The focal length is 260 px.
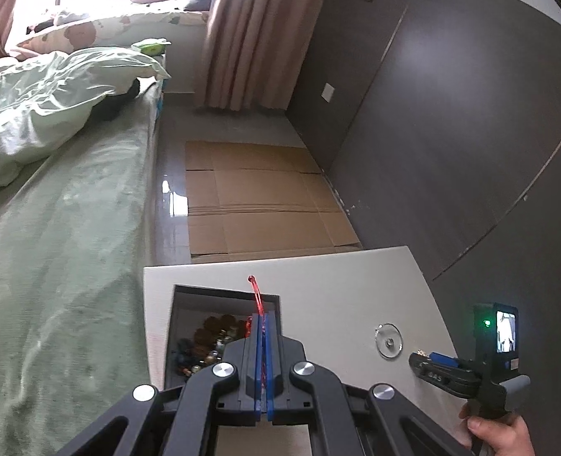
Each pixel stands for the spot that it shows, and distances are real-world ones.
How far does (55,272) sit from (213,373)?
311mm

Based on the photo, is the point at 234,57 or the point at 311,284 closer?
the point at 311,284

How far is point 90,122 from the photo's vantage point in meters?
0.434

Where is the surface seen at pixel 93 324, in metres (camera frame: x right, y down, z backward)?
(-0.208, 0.104, -0.216)

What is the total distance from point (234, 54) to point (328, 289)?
1371 mm

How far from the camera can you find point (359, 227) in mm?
1091

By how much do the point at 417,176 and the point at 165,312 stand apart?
849 mm

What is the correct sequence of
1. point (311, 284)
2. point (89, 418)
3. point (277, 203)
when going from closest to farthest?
point (89, 418) → point (311, 284) → point (277, 203)

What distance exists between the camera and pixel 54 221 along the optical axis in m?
0.274

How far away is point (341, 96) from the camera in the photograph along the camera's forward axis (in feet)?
3.688

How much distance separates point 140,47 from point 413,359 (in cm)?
131.8

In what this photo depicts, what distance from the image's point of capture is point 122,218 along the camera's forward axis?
0.329 metres

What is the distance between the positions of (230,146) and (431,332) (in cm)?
121.8

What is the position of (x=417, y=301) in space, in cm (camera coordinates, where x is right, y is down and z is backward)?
(23.0, 11.6, -37.2)

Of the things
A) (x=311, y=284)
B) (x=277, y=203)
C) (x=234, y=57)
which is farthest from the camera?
(x=234, y=57)

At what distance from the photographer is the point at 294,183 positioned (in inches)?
47.93

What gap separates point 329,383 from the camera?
2.68 inches

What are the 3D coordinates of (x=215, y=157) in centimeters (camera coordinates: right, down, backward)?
(-31.1, -34.7, -119.0)

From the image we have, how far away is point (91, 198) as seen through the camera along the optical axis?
1.067 ft

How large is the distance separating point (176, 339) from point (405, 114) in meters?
0.964

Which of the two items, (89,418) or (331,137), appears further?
(331,137)

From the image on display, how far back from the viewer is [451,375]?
18.7cm
